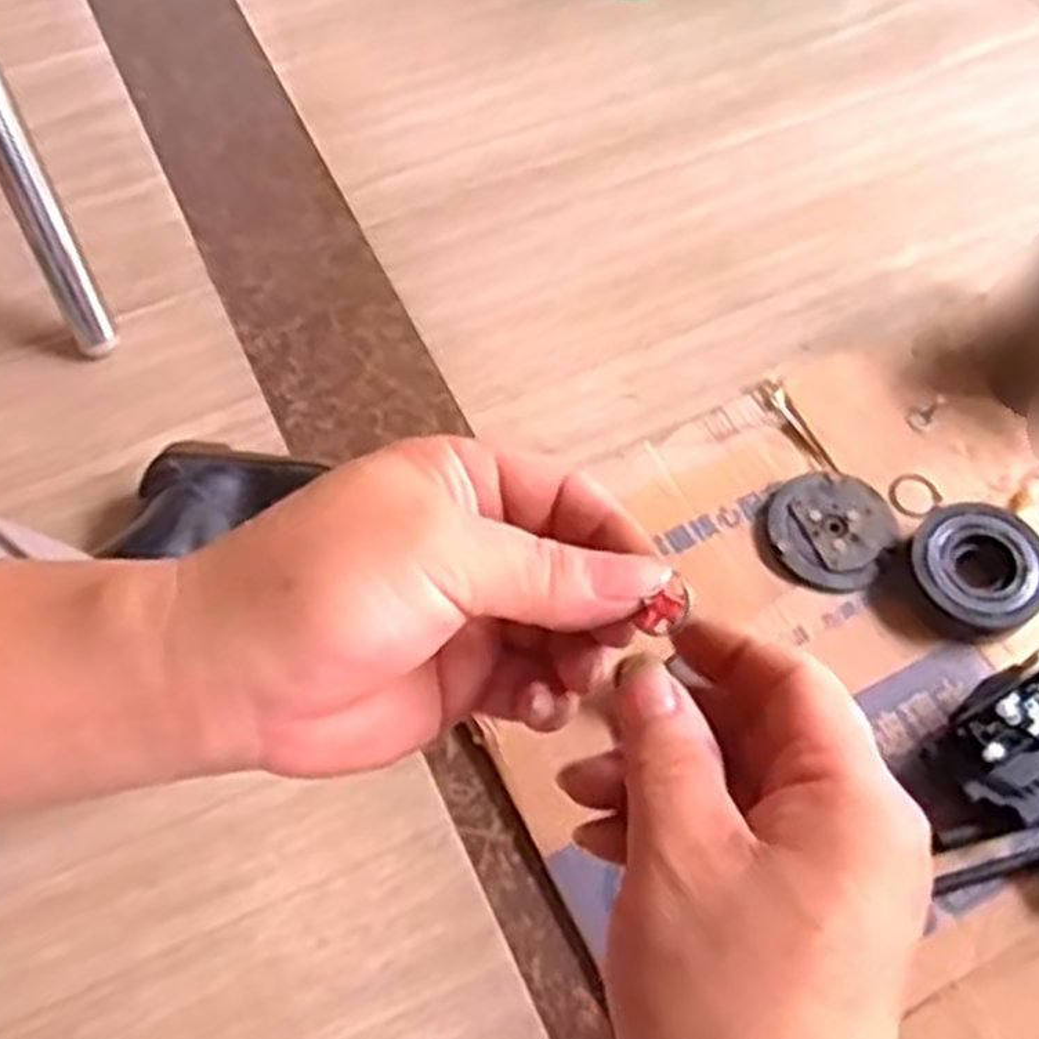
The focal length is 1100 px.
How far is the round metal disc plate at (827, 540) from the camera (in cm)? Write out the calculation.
Endpoints: (755, 531), (898, 531)
Real size ≈ 11.4 cm
Size in the image = 898 - 755 = 143 px
Distance from the camera = focal length * real size / size in the image = 1100 * 11.4 / 143 = 87.7 cm
